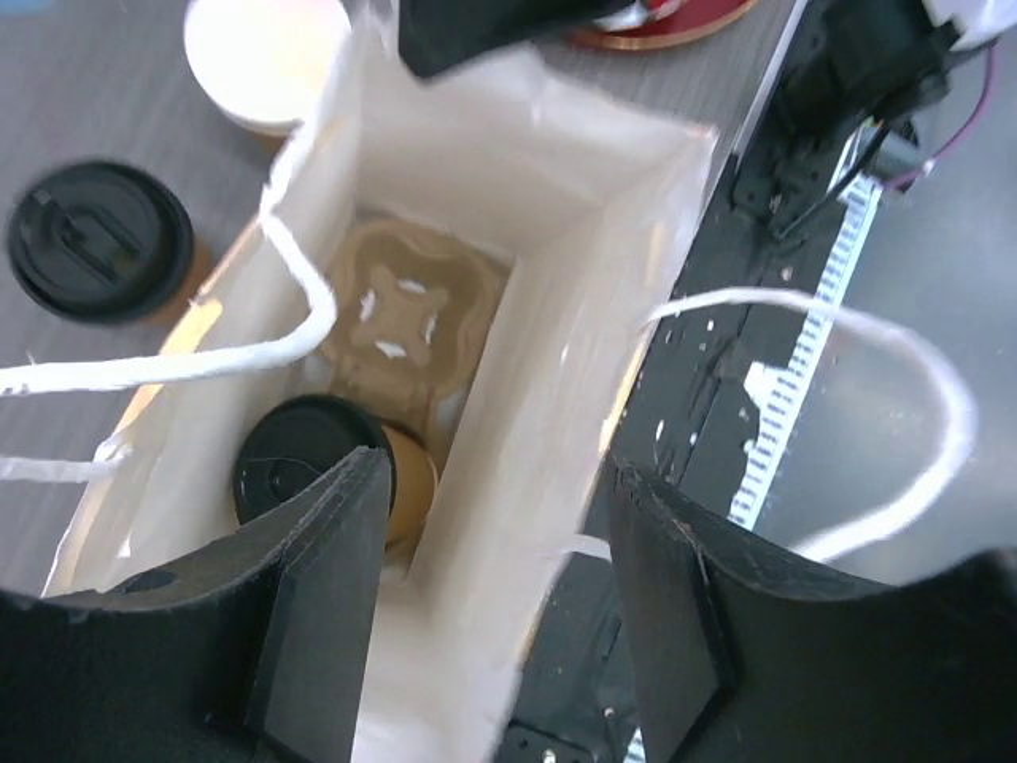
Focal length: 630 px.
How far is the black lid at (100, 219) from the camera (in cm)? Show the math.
Physical size ≈ 8.3 cm
Opposite edges: (100, 162), (100, 321)
Size in pixels = 321 - 162 = 159 px
Depth = focal length · physical size / size in pixels = 630 · 8.3 / 159 = 32.9 cm
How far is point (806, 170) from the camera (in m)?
0.48
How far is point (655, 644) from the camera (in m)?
0.10
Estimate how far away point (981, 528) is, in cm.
49.4
